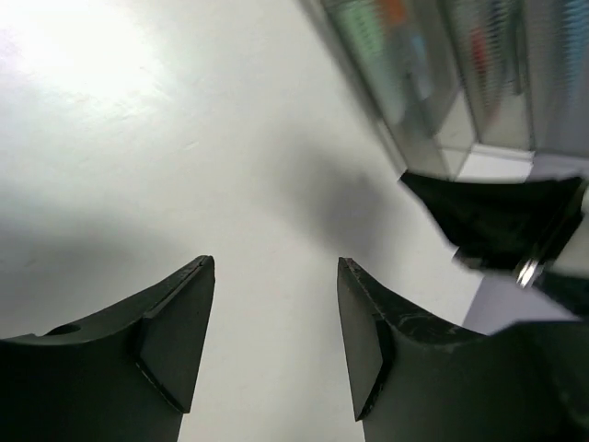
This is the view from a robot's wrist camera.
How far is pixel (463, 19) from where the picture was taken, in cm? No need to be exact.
26 centimeters
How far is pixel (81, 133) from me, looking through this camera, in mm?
183 millimeters
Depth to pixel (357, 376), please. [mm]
105 millimeters
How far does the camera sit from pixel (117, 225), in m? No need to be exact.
0.21 meters
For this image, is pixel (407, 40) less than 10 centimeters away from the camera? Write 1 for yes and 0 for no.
0
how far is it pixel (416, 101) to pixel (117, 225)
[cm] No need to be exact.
30 centimeters
